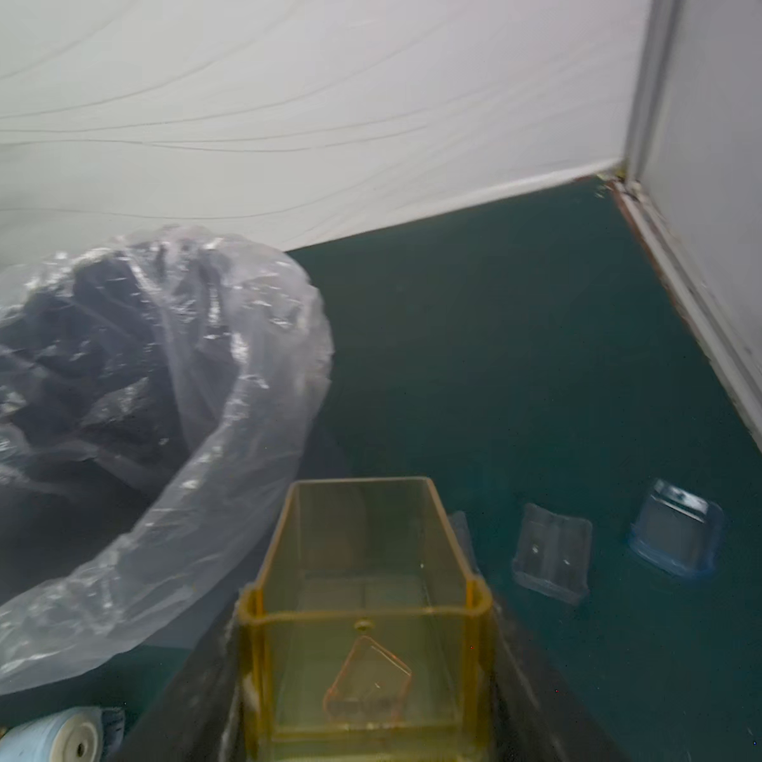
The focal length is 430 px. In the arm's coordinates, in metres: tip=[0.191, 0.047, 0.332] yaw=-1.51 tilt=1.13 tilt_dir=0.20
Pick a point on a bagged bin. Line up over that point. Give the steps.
Bagged bin: at (66, 428)
Spot straight below the gripper: (472, 690)
Error right in the picture ≈ -0.254 m
Error up in the picture ≈ 0.137 m
Picture right, in the arm's axes = (cos(yaw), sin(yaw)) = (cos(-1.51), sin(-1.51)) = (0.061, -0.998)
Picture up, in the arm's axes = (-sin(yaw), cos(yaw)) = (0.998, 0.061)
Move = error right · picture right + error up · picture up = -0.254 · (0.061, -0.998) + 0.137 · (0.998, 0.061) = (0.121, 0.262) m
New position = tip + move = (0.191, 0.047) + (0.121, 0.262) = (0.312, 0.309) m
Length of the move = √(0.121² + 0.262²) = 0.289 m
Lined up already (within 0.02 m)? 0.289 ≥ 0.02, so no
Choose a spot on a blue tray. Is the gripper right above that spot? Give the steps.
Blue tray: at (676, 529)
Spot straight below the gripper: (472, 690)
Error right in the picture ≈ 0.187 m
Error up in the picture ≈ 0.108 m
Picture right, in the arm's axes = (cos(yaw), sin(yaw)) = (cos(-1.51), sin(-1.51)) = (0.061, -0.998)
Picture up, in the arm's axes = (-sin(yaw), cos(yaw)) = (0.998, 0.061)
Move = error right · picture right + error up · picture up = 0.187 · (0.061, -0.998) + 0.108 · (0.998, 0.061) = (0.119, -0.180) m
New position = tip + move = (0.191, 0.047) + (0.119, -0.180) = (0.310, -0.133) m
Length of the move = √(0.119² + (-0.180)²) = 0.216 m
Lined up (within 0.02 m)? 0.216 ≥ 0.02, so no
